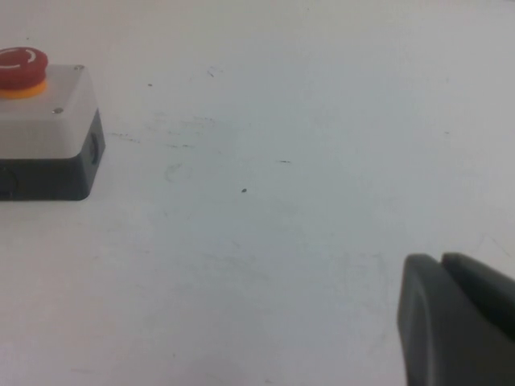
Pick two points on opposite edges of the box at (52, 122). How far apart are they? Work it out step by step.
Real size ≈ 9.4 cm
Edge pixels: (52, 64), (52, 199)
Size in pixels = 199 - 64 = 135 px
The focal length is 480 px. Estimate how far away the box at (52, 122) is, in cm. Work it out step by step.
Depth = focal length · real size / size in pixels = 480 · 9.4 / 135 = 33.4 cm
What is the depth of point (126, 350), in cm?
25.1
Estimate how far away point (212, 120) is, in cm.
42.7
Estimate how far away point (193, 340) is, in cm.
25.6
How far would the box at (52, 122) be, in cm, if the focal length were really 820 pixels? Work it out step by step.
Depth = focal length · real size / size in pixels = 820 · 9.4 / 135 = 57.1 cm
